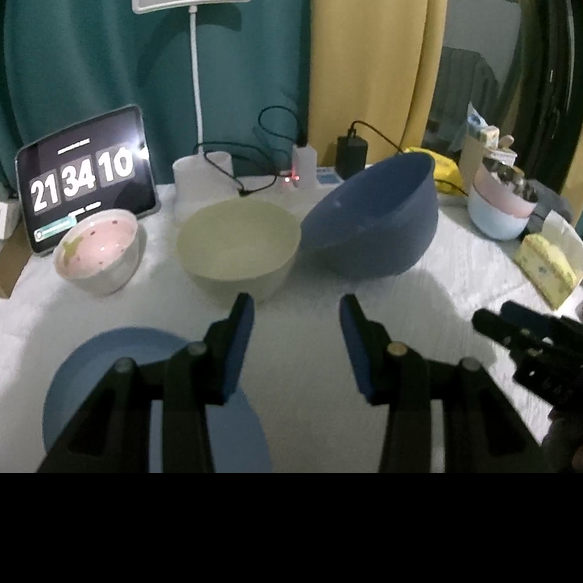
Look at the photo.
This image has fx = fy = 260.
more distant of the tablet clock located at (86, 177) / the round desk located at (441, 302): The tablet clock.
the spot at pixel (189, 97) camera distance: 0.317 m.
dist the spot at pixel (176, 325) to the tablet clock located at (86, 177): 0.271 m.
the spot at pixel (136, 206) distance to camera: 0.332 m.
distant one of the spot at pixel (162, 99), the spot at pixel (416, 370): The spot at pixel (162, 99).
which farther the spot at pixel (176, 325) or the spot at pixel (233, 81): The spot at pixel (233, 81).
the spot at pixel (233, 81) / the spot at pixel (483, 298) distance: 0.452 m.
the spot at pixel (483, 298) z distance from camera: 0.240 m.
